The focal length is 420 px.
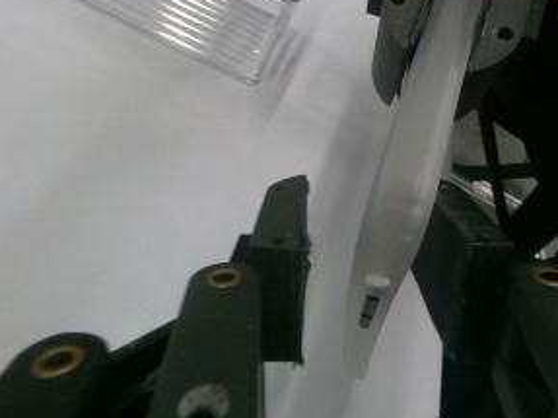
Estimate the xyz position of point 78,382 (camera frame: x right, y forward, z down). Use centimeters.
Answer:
(-2.7, 5.9, 2.3)

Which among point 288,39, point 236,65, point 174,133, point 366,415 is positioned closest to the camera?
point 366,415

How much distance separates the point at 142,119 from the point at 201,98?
0.044m

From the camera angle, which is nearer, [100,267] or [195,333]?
[195,333]

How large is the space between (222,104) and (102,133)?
0.263 feet

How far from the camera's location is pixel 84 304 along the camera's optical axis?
198 mm

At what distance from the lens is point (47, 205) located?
21.6 cm

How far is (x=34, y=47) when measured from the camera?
0.857 feet

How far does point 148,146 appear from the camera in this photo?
252 mm

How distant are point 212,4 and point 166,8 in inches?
1.54

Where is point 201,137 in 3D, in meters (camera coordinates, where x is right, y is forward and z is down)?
(-0.048, 0.268, -0.045)

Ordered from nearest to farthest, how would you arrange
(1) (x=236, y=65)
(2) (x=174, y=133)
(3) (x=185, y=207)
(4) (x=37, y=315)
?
(4) (x=37, y=315) < (3) (x=185, y=207) < (2) (x=174, y=133) < (1) (x=236, y=65)

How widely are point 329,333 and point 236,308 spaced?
17.3 centimetres

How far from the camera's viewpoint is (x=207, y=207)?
0.803ft

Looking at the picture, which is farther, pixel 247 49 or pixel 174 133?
pixel 247 49

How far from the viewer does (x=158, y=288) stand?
212 mm

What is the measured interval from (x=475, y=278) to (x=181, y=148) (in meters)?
0.218

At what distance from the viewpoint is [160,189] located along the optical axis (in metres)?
0.240

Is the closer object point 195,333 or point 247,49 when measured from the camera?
point 195,333

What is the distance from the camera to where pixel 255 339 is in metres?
0.063

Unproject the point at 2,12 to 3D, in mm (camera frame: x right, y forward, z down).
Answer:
(-165, 267, -118)

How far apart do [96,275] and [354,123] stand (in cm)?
21.3

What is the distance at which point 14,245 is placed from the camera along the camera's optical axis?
0.661 feet
